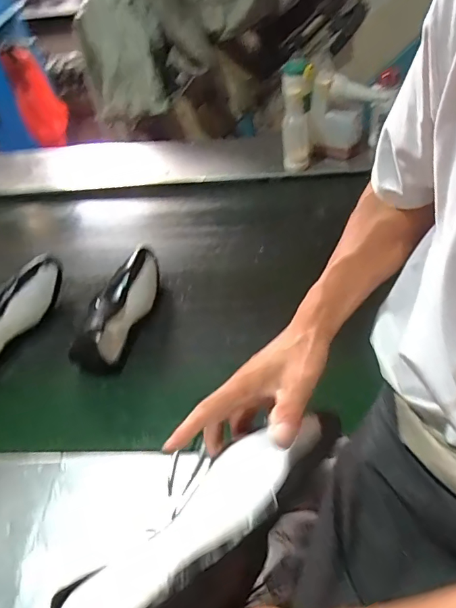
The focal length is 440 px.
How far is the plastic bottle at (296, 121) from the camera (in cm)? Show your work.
Edge pixels: (296, 57), (295, 172)
Physical span ≈ 29.6 cm
Span in pixels = sqrt((296 - 295)^2 + (172 - 57)^2) = 115 px
Distance from the camera = focal length * physical span / span in pixels = 440 * 29.6 / 115 = 113.3 cm
